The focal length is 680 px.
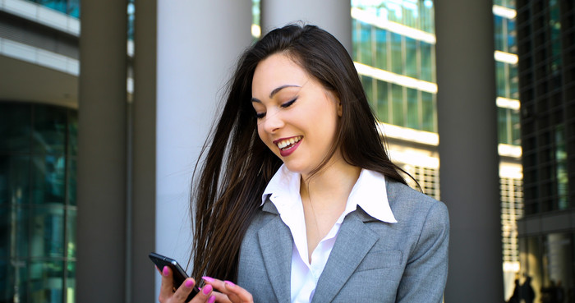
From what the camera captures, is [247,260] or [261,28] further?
[261,28]

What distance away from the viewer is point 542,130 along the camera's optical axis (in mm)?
15633

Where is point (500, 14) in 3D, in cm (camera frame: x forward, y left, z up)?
(1291, -406, 261)

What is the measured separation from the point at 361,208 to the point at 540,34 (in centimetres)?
1420

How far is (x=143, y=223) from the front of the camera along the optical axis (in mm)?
6098

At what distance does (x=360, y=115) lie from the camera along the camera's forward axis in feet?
6.63

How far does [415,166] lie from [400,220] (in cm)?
1835

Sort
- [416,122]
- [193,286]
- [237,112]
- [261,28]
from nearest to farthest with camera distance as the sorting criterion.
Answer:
[193,286] < [237,112] < [261,28] < [416,122]

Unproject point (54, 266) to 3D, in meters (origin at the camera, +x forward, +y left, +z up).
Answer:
(12.95, 4.44, -2.19)

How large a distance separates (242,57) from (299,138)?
46 cm

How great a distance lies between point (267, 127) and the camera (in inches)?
76.2

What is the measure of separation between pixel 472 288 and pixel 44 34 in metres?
8.21

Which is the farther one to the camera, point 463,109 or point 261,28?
point 463,109

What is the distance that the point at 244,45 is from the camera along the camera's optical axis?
14.8ft

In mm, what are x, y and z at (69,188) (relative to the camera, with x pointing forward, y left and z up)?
(13047, 4194, -711)

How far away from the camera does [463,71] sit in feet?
21.0

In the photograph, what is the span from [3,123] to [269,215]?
11868 mm

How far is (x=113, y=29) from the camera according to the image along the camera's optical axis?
763 cm

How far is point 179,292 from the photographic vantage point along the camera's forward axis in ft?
5.99

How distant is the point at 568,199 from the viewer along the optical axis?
1491cm

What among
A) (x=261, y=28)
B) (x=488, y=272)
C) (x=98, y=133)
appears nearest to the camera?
(x=261, y=28)

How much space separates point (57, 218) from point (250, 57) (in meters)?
12.2
